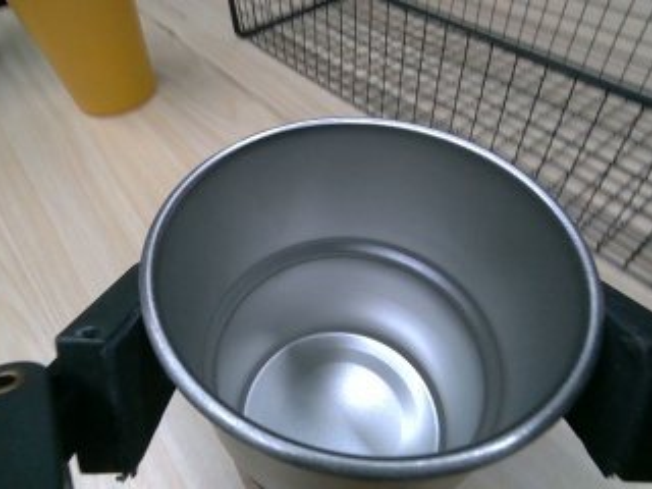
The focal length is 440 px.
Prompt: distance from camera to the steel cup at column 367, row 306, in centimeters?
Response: roughly 12 centimeters

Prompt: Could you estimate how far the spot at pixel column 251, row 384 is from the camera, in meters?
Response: roughly 0.12 meters

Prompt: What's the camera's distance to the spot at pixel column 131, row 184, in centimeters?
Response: roughly 26 centimeters

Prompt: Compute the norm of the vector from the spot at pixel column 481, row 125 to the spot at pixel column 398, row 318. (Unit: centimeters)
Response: roughly 21 centimeters

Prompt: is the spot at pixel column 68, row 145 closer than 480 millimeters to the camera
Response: yes

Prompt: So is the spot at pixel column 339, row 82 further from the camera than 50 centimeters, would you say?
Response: no

